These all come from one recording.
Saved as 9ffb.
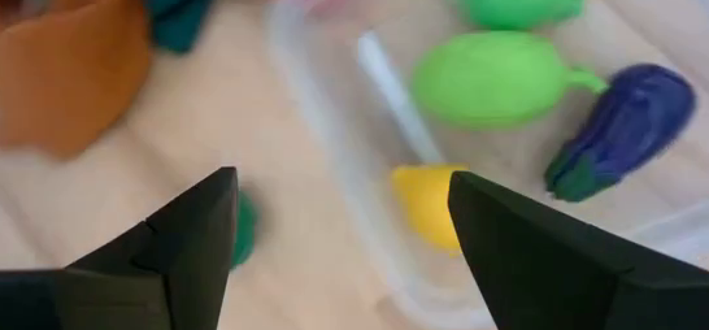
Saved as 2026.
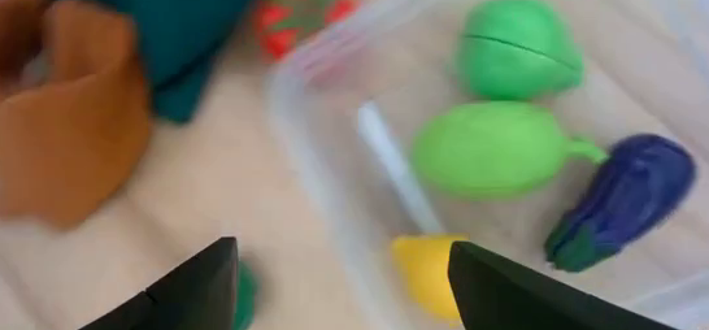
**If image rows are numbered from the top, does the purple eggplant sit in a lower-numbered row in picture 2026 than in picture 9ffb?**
No.

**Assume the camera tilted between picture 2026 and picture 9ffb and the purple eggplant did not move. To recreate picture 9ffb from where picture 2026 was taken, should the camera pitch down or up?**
Down.

